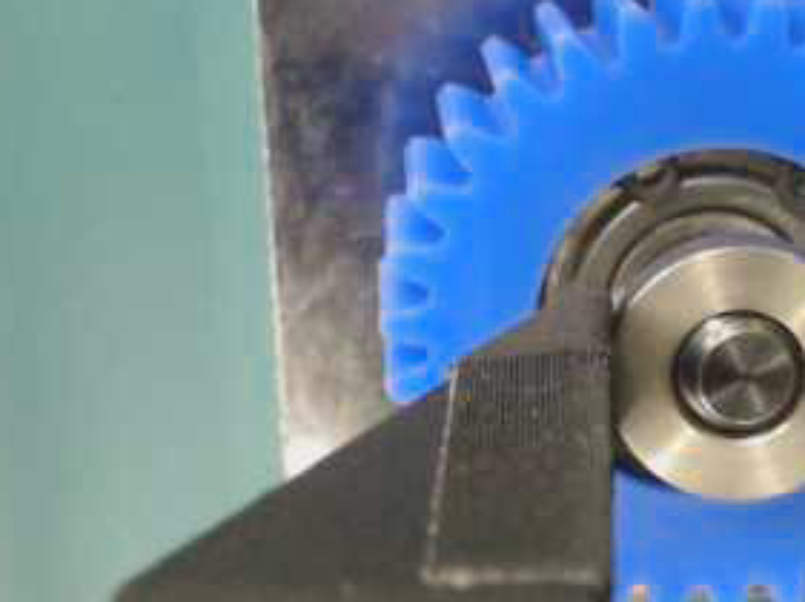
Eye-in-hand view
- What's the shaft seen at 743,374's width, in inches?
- About 0.5 inches across.
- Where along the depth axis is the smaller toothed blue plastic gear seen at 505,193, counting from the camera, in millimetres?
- Around 177 millimetres.
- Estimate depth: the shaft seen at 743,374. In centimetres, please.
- 16.5 centimetres, roughly.
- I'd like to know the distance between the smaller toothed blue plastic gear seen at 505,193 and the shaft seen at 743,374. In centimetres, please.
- The distance is about 3.0 centimetres.
